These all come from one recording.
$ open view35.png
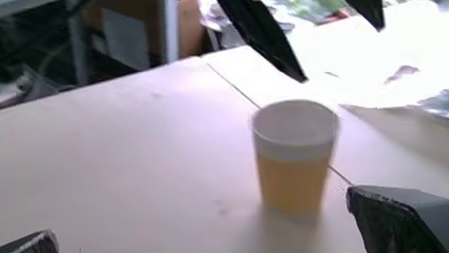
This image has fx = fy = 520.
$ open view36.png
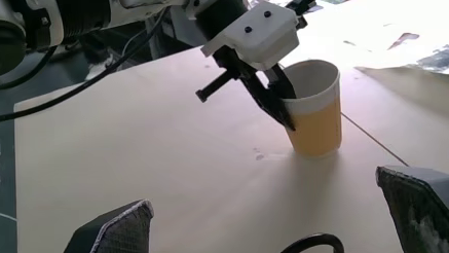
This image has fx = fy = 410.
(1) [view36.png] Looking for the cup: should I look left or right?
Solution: Right.
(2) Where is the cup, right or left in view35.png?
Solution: Right.
